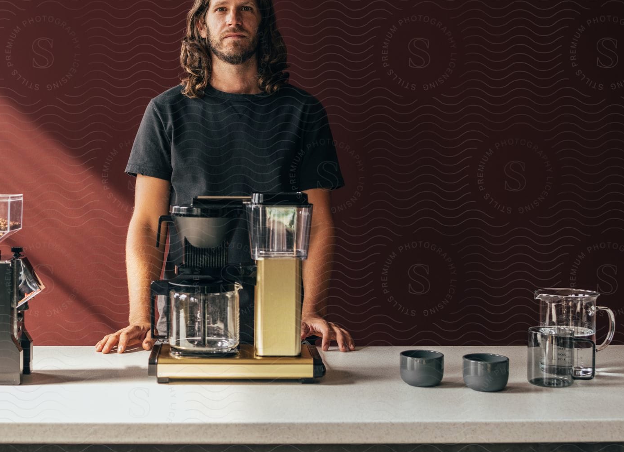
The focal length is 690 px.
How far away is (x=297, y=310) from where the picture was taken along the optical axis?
1.48 m

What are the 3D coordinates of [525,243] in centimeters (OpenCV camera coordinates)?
(100, 8, 330)

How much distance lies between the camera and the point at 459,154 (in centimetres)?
326

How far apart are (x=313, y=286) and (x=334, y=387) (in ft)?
2.39

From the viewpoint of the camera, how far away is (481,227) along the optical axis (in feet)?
10.8

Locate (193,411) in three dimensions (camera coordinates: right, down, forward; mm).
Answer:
(-221, 345, 1274)

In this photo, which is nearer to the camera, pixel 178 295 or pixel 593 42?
pixel 178 295

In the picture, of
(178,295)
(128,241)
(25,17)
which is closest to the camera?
(178,295)

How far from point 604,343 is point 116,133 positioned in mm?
2327

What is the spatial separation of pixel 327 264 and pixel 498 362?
0.89 meters

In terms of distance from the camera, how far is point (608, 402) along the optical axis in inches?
54.4

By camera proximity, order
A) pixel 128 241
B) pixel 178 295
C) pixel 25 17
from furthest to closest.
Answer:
1. pixel 25 17
2. pixel 128 241
3. pixel 178 295

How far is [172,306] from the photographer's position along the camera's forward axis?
58.6 inches

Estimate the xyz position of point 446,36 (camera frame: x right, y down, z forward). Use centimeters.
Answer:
(62, -88, 323)

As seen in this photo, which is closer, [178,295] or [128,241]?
[178,295]

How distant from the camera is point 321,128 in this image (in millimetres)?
2446

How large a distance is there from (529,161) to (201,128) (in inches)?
65.9

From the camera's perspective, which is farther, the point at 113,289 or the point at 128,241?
the point at 113,289

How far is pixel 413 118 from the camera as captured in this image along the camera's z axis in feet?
10.6

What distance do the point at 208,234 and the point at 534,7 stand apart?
93.8 inches

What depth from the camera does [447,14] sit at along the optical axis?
322cm

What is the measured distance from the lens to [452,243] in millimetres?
3288

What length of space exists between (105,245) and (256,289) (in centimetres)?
189
